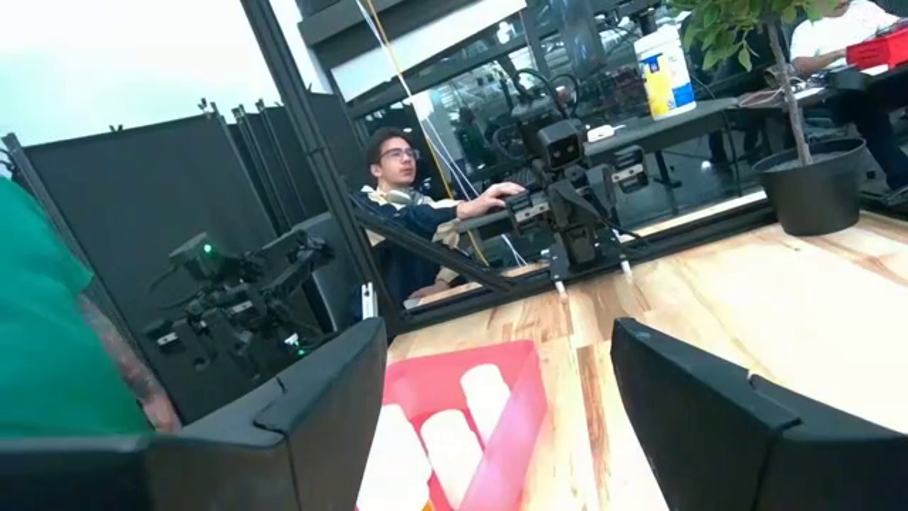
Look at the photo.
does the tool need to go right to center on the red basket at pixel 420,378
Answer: no
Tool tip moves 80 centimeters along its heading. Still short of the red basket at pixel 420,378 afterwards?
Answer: no
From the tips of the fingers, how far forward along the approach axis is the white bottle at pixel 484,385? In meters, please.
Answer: around 0.250 meters
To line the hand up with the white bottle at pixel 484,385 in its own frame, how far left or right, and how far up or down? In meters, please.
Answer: 0.009 meters right; 0.197 meters down
